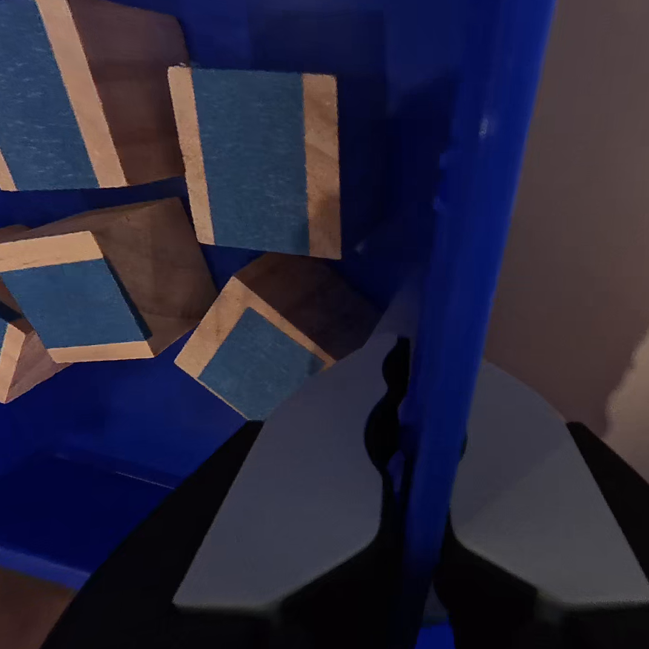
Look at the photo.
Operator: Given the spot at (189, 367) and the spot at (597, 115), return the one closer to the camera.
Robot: spot at (597, 115)
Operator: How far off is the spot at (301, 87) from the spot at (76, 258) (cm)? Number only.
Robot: 8.0
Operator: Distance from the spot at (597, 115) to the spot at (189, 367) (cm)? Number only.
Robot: 13.4
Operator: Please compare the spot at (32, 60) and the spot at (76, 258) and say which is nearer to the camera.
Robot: spot at (32, 60)
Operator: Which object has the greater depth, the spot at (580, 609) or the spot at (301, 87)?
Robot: spot at (301, 87)
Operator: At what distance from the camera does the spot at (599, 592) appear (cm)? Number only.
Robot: 5.6
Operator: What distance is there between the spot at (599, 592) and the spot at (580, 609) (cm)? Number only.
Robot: 0.4
